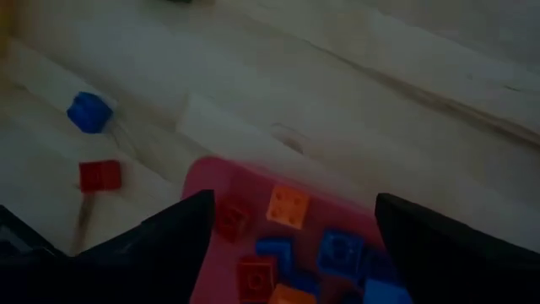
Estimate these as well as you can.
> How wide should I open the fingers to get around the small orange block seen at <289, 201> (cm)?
approx. 3.1 cm
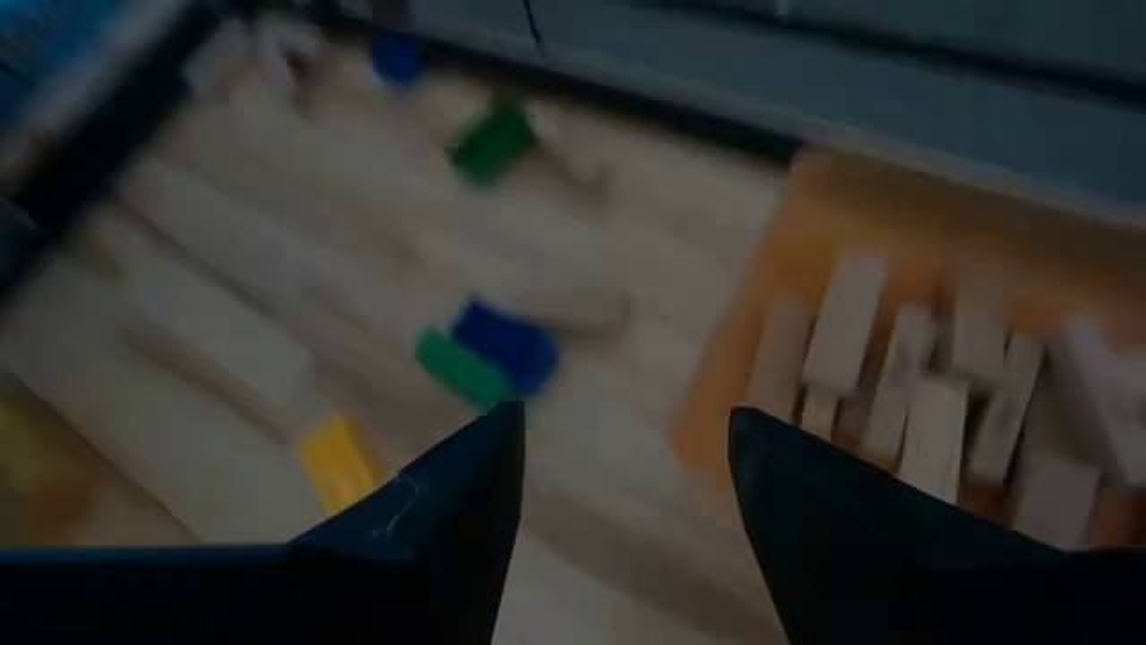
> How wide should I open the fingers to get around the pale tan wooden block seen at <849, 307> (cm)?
approx. 2.6 cm
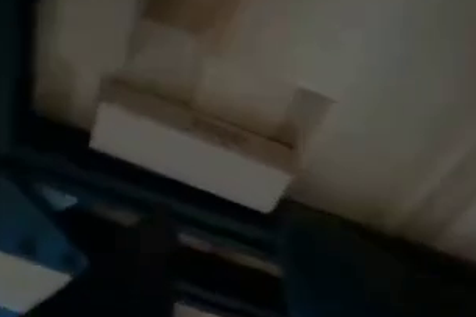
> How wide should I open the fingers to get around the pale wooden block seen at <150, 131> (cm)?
approx. 2.6 cm
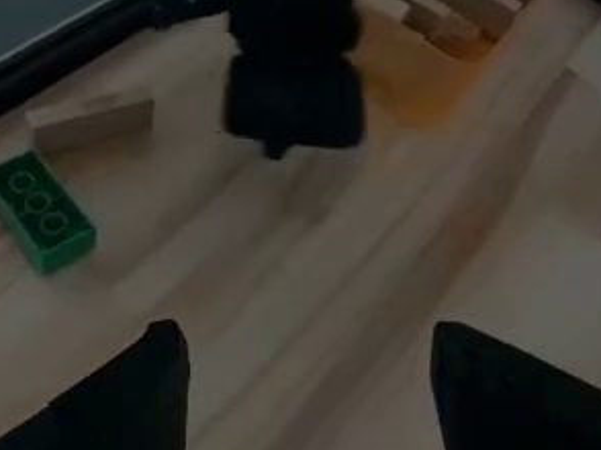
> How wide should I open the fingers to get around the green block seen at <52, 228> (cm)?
approx. 3.4 cm
